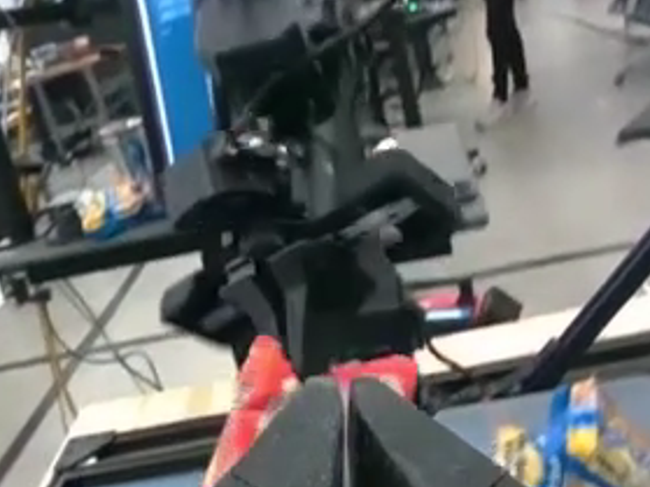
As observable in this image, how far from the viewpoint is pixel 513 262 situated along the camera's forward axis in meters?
3.013

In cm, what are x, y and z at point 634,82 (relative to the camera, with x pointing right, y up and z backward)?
(186.1, 96.5, -472.8)

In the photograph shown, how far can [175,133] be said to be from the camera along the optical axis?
3.272 feet

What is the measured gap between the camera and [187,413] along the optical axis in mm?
855

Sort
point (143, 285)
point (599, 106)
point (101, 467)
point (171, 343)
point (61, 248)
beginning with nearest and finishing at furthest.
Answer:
1. point (101, 467)
2. point (61, 248)
3. point (171, 343)
4. point (143, 285)
5. point (599, 106)

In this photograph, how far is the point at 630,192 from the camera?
11.072 feet

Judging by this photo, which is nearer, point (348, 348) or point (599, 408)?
point (348, 348)

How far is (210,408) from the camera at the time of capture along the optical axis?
2.800 feet

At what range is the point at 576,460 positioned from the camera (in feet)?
1.691

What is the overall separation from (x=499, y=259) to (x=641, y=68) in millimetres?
2480

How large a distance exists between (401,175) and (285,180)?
61mm

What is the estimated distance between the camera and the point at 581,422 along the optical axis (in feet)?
1.768

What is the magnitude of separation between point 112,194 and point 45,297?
0.902 feet

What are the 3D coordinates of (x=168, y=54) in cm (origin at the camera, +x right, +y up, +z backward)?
(-20.4, 24.3, -97.6)

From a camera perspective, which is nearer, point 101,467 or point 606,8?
point 101,467

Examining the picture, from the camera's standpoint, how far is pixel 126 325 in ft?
10.930

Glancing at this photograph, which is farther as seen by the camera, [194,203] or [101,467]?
[101,467]

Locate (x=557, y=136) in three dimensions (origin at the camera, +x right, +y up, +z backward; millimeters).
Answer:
(1292, 593, -4343)

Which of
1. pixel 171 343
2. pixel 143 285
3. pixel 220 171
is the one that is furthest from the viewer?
pixel 143 285

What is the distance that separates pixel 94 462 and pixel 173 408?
114 mm

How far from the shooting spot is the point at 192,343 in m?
2.974

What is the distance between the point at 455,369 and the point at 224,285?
0.430 m

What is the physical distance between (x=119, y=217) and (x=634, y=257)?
73.7 cm
